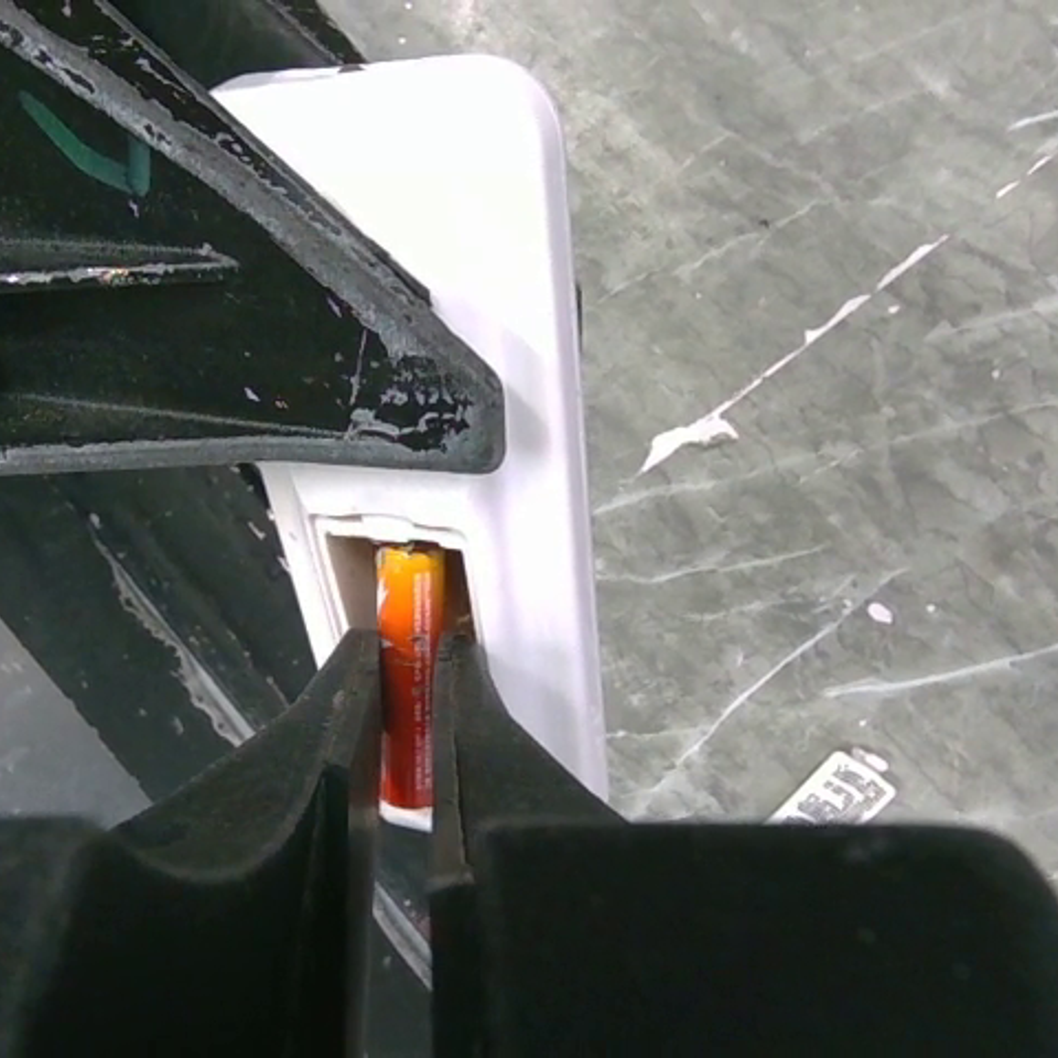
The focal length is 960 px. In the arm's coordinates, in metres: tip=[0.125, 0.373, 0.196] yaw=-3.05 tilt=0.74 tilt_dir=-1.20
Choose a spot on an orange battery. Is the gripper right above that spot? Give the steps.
Orange battery: at (413, 589)
Going straight down, the gripper lands at: (563, 493)
Error right in the image: about 0.004 m
Error up in the image: about 0.011 m (measured parallel to the ground, though from here the point appears below the landing spot)
Image right, in the arm's axes = (cos(yaw), sin(yaw)) = (cos(-3.05), sin(-3.05)) = (-0.996, -0.091)
Image up, in the arm's axes = (-sin(yaw), cos(yaw)) = (0.091, -0.996)
Move = error right * image right + error up * image up = 0.004 * (-0.996, -0.091) + 0.011 * (0.091, -0.996) = (-0.003, -0.011) m
New position = tip + move = (0.125, 0.373) + (-0.003, -0.011) = (0.122, 0.362) m
Length of the move = sqrt((-0.003)^2 + (-0.011)^2) = 0.011 m
Lined up (within 0.02 m)? 0.011 < 0.02, so yes
